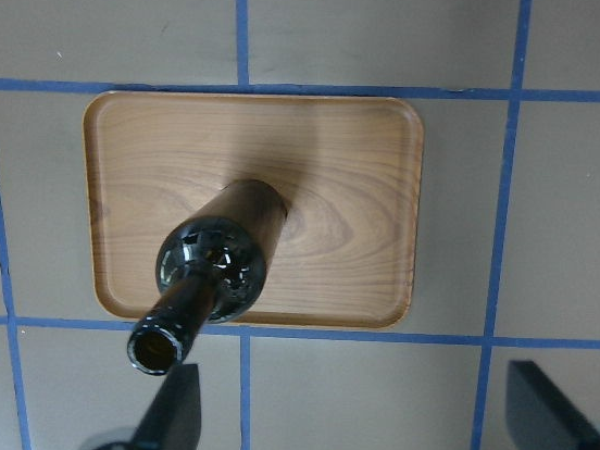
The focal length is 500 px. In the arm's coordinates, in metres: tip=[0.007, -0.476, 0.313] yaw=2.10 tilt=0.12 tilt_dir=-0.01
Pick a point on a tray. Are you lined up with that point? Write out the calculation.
Tray: at (342, 157)
Spot straight below the gripper: (344, 187)
Gap right in the image ≈ -0.001 m
Gap up in the image ≈ 0.028 m
Image right, in the arm's axes = (cos(yaw), sin(yaw)) = (cos(2.10), sin(2.10)) = (-0.505, 0.863)
Image up, in the arm's axes = (-sin(yaw), cos(yaw)) = (-0.863, -0.505)
Move = gap right × image right + gap up × image up = -0.001 × (-0.505, 0.863) + 0.028 × (-0.863, -0.505) = (-0.024, -0.015) m
Goal = tip + move = (0.007, -0.476) + (-0.024, -0.015) = (-0.017, -0.491) m
Length of the move = √((-0.024)² + (-0.015)²) = 0.028 m
Lined up (within 0.02 m)? 0.028 ≥ 0.02, so no
